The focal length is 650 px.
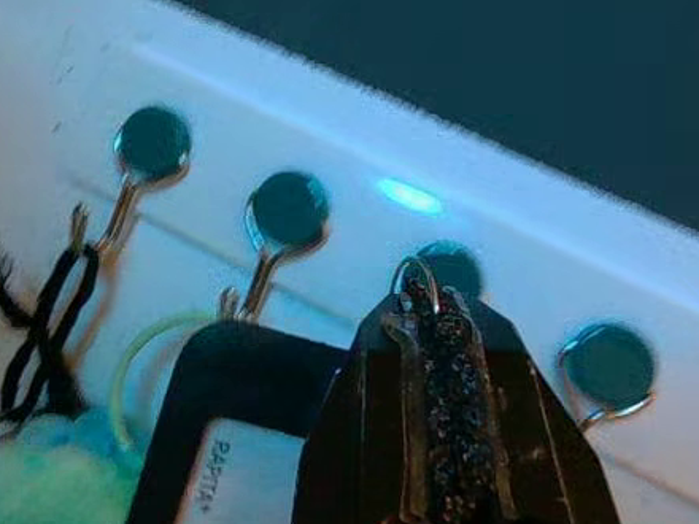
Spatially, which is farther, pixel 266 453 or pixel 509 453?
pixel 266 453

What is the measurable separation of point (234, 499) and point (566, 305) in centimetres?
8.4

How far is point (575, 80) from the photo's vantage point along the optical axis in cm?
15.4

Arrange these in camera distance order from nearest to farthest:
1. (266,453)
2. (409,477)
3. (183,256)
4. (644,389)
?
(409,477), (266,453), (644,389), (183,256)

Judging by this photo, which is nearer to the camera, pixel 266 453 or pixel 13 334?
pixel 266 453

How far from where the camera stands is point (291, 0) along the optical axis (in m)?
0.170

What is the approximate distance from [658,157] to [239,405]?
0.110 meters

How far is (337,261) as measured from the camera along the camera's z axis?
6.27 inches

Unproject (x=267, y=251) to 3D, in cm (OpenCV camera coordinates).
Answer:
(-2.1, -0.3, 16.2)

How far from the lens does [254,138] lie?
0.167 metres

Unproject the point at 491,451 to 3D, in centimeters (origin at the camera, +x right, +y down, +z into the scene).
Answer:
(1.6, 2.2, 7.5)

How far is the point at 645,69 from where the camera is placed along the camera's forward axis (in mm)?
151

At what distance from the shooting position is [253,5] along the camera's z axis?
0.172 meters

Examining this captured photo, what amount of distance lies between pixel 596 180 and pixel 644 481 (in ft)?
0.225

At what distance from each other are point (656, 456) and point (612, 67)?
91mm

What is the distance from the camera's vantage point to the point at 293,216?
0.160 m

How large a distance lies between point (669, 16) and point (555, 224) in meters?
0.059

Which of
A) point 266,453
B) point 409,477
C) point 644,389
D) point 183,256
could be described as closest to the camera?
point 409,477

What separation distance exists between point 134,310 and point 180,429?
0.210 ft

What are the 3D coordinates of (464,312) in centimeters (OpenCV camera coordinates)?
(1.7, 0.7, 9.7)

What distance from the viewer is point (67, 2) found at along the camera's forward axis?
18.5 cm

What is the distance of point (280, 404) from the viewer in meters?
0.113

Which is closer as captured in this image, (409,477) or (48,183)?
(409,477)
